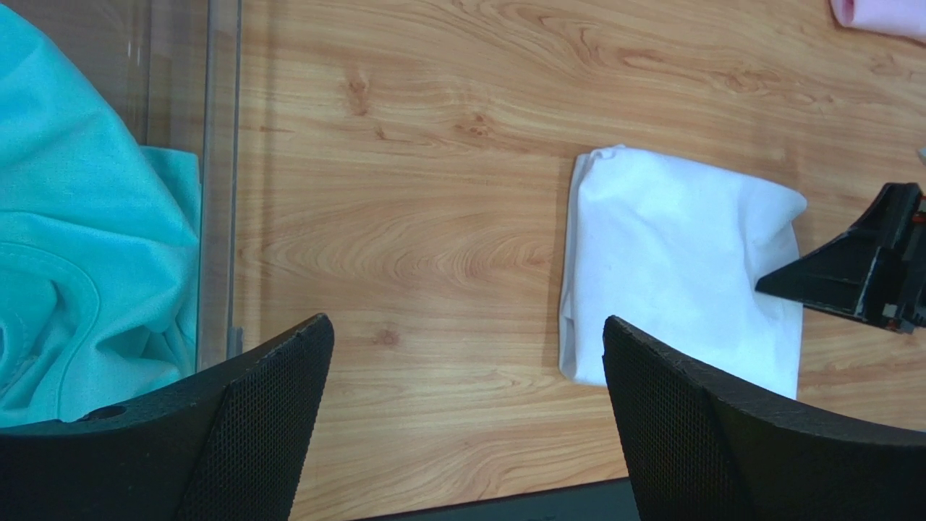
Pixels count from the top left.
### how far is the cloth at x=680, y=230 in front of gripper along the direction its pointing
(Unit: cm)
19.1

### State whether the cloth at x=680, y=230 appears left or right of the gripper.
right

